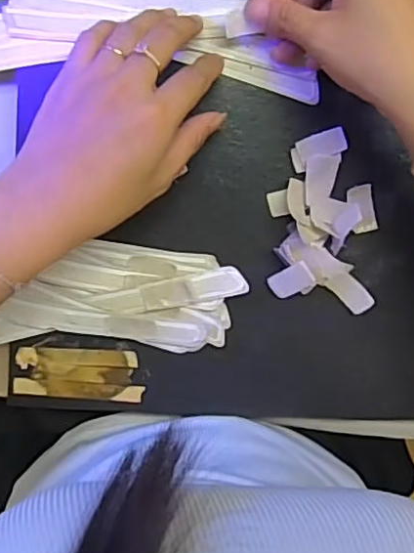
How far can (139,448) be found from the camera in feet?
0.831

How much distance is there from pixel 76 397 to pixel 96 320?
0.056 meters

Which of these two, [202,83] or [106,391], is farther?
[106,391]

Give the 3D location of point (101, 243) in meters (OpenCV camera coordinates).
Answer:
(-0.067, -0.021, 0.366)

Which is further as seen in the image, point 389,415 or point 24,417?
point 24,417

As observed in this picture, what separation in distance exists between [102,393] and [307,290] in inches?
5.71

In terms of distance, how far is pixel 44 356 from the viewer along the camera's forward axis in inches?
15.14

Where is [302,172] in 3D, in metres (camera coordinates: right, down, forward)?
(0.059, -0.065, 0.363)

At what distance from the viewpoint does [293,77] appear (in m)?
0.354

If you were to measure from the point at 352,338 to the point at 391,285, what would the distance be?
0.041 m

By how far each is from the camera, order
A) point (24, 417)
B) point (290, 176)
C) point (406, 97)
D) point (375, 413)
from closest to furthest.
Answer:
1. point (406, 97)
2. point (290, 176)
3. point (375, 413)
4. point (24, 417)

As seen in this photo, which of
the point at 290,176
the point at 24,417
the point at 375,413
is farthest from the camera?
the point at 24,417

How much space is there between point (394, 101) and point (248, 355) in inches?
7.19

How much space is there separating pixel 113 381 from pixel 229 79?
0.672 ft

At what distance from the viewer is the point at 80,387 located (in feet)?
1.277

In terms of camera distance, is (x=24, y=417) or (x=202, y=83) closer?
(x=202, y=83)

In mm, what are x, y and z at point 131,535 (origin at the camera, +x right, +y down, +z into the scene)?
(-28, 90, 226)

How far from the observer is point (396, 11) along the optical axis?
274 millimetres

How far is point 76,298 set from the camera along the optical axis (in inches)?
14.39

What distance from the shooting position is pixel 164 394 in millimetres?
394

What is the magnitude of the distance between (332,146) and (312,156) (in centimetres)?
1.4

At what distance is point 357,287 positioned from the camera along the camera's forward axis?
377 millimetres

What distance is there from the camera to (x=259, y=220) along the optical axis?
0.373 meters
